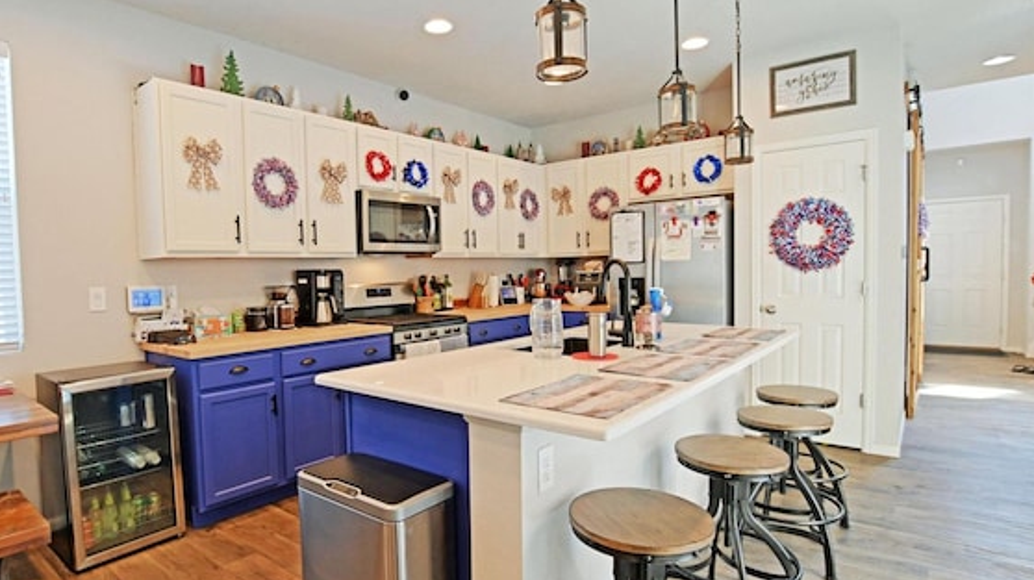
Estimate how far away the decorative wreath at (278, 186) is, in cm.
356.8
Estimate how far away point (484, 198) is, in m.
5.086
